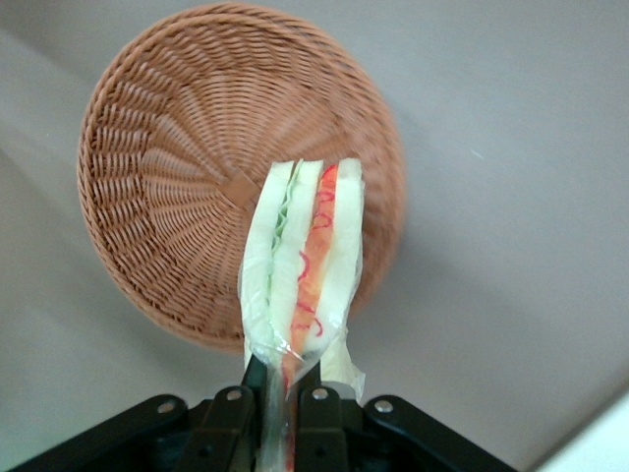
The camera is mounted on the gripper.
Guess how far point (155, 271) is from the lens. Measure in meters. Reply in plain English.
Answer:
It's about 0.379m away.
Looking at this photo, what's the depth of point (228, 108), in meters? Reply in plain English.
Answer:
Approximately 0.347m.
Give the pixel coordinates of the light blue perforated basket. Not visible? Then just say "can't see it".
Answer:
can't see it
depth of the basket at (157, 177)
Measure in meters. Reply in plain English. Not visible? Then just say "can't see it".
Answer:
It's 0.374m away.
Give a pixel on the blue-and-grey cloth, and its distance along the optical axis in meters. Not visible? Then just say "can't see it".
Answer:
can't see it
